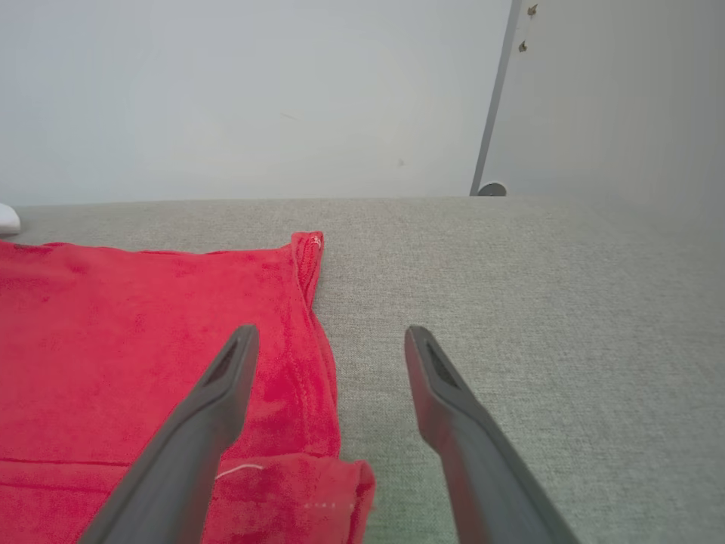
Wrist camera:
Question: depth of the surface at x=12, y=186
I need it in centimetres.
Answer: The camera is 48.9 cm from the surface at x=12, y=186.

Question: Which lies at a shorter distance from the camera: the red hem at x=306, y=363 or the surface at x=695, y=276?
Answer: Closer: the red hem at x=306, y=363

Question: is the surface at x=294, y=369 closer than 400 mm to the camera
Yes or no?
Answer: Yes

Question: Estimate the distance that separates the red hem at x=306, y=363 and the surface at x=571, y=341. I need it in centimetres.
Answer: Around 14.0 cm, point to point.

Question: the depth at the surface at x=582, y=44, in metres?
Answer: The camera is 0.438 m from the surface at x=582, y=44.

